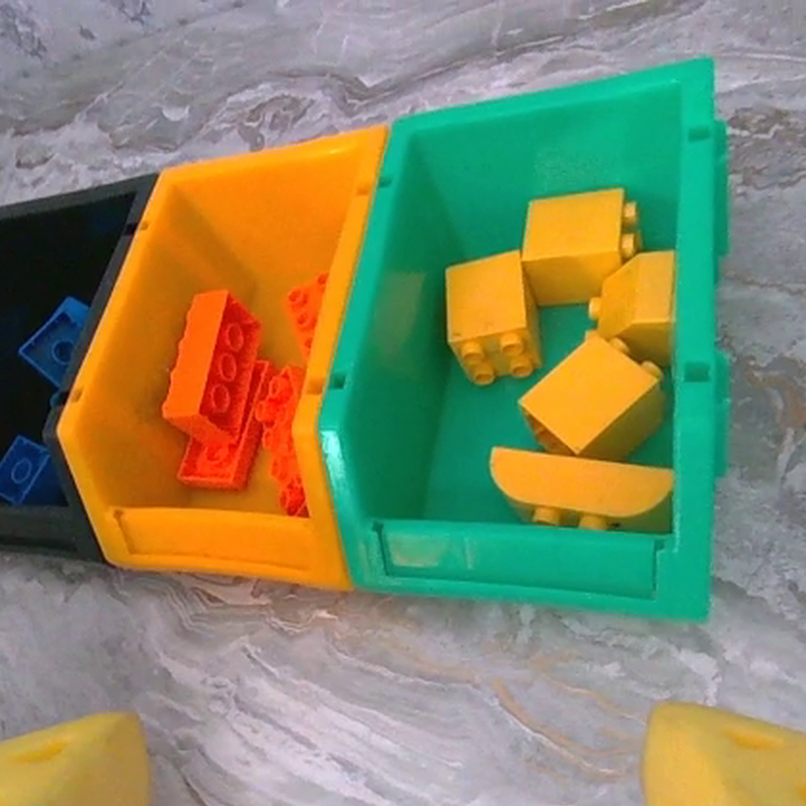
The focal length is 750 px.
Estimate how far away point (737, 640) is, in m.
0.24
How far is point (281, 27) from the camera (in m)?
0.52
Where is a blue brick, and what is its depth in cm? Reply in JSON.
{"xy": [48, 350], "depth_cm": 39.0}
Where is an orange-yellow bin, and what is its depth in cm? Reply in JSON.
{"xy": [254, 225], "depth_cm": 35.9}
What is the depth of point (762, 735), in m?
0.08
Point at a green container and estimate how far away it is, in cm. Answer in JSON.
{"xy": [411, 432], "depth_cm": 29.3}
